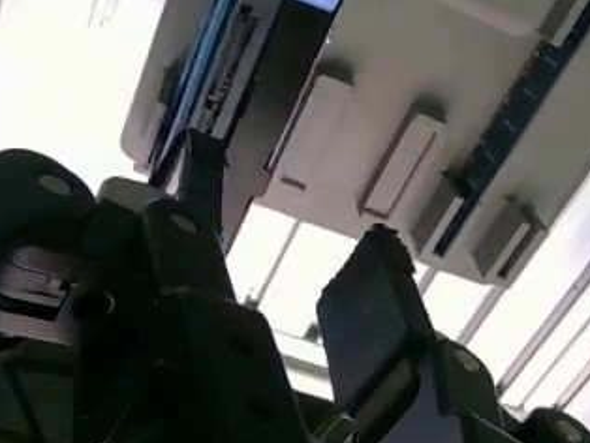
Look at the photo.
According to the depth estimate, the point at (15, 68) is 13 inches from the camera.
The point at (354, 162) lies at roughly 14 inches from the camera.
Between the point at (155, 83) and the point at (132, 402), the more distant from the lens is the point at (155, 83).
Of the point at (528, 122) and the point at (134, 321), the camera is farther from the point at (528, 122).
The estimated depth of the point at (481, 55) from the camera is 13 inches.
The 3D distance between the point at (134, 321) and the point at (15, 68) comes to 10 inches.
